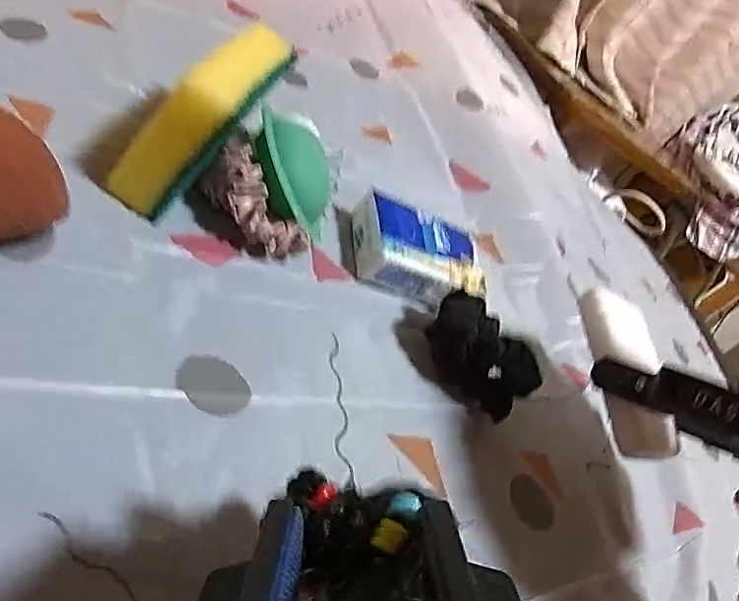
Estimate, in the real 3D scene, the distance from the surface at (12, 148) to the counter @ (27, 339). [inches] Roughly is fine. 3 inches
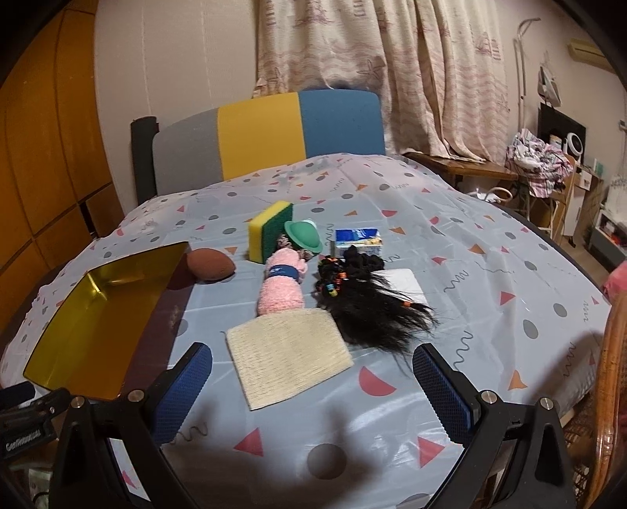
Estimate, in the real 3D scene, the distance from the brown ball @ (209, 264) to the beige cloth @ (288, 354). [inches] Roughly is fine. 7 inches
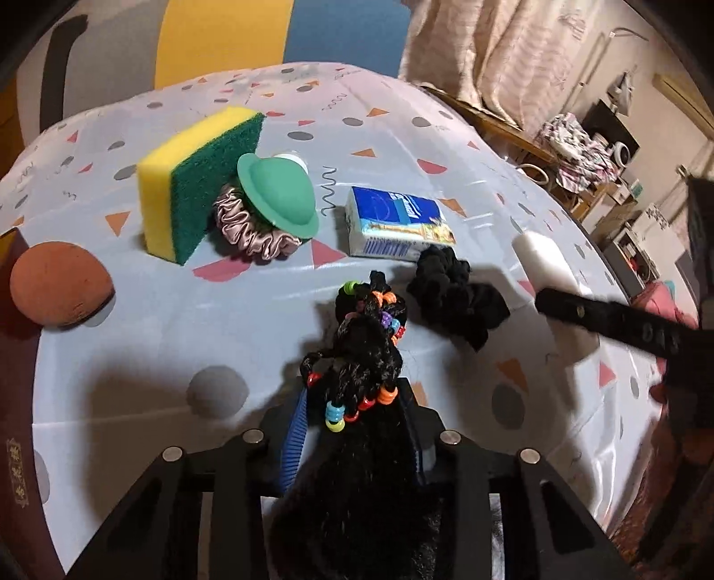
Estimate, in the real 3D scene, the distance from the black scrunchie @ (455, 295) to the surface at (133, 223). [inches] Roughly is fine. 9 inches
